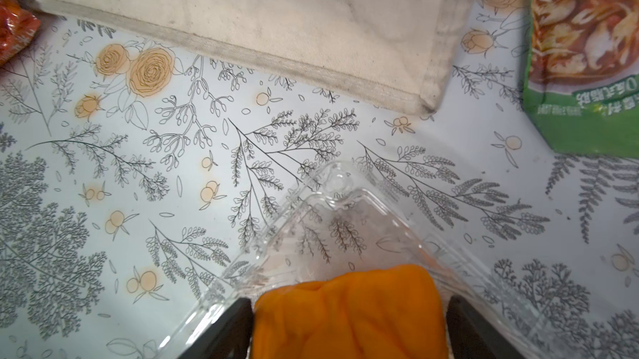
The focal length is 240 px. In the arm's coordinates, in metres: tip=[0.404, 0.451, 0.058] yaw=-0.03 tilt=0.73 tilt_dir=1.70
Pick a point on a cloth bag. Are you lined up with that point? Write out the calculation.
Cloth bag: at (351, 24)
Going straight down, the gripper lands at: (347, 310)
Gap right in the image ≈ 0.000 m
Gap up in the image ≈ 0.135 m
Image right, in the arm's axes = (cos(yaw), sin(yaw)) = (cos(-0.03), sin(-0.03)) = (1.000, -0.030)
Image up, in the arm's axes = (-sin(yaw), cos(yaw)) = (0.030, 1.000)
Move = gap right · image right + gap up · image up = 0.000 · (1.000, -0.030) + 0.135 · (0.030, 1.000) = (0.004, 0.135) m
Goal = tip + move = (0.404, 0.451) + (0.004, 0.135) = (0.408, 0.586) m
Length of the move = √(0.004² + 0.135²) = 0.135 m
Lined up (within 0.02 m)? 0.135 ≥ 0.02, so no
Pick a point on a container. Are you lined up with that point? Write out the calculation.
Container: at (340, 229)
Going straight down, the gripper lands at: (347, 310)
Gap right in the image ≈ -0.010 m
Gap up in the image ≈ 0.032 m
Image right, in the arm's axes = (cos(yaw), sin(yaw)) = (cos(-0.03), sin(-0.03)) = (1.000, -0.030)
Image up, in the arm's axes = (-sin(yaw), cos(yaw)) = (0.030, 1.000)
Move = gap right · image right + gap up · image up = -0.010 · (1.000, -0.030) + 0.032 · (0.030, 1.000) = (-0.009, 0.032) m
Goal = tip + move = (0.404, 0.451) + (-0.009, 0.032) = (0.395, 0.483) m
Length of the move = √((-0.009)² + 0.032²) = 0.033 m
Lined up (within 0.02 m)? 0.033 ≥ 0.02, so no
